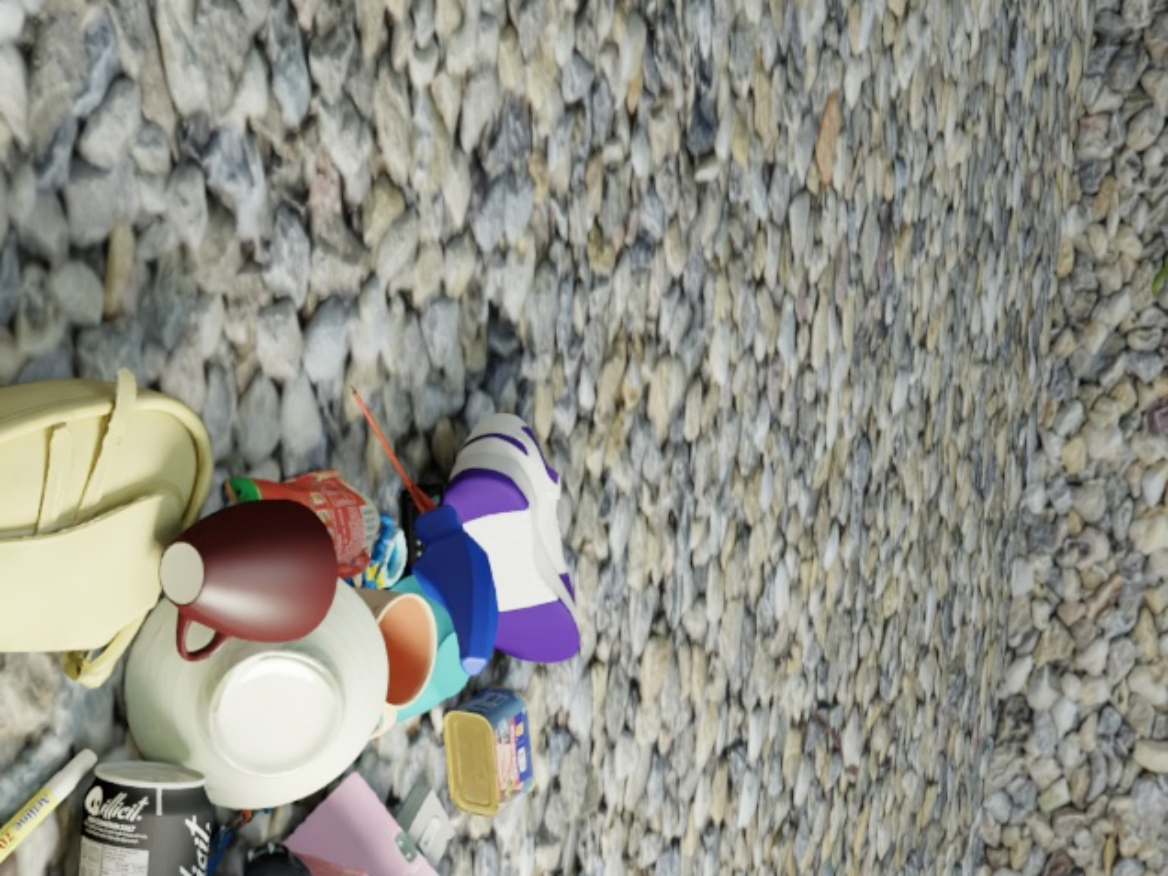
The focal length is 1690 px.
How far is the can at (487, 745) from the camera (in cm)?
141.9
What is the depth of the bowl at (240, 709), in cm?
107.9
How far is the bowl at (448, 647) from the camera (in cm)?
130.8
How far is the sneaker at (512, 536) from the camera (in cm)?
139.2
